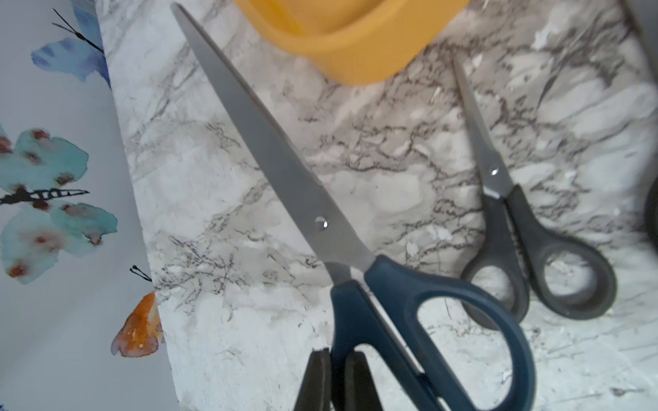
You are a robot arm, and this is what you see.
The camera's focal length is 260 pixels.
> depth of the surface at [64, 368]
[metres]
It's roughly 0.240 m from the lens.
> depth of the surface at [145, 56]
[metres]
It's roughly 0.261 m from the lens.
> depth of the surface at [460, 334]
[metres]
It's roughly 0.144 m from the lens.
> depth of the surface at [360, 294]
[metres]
It's roughly 0.084 m from the lens.
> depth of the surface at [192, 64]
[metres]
It's roughly 0.235 m from the lens.
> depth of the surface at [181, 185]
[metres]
It's roughly 0.239 m from the lens.
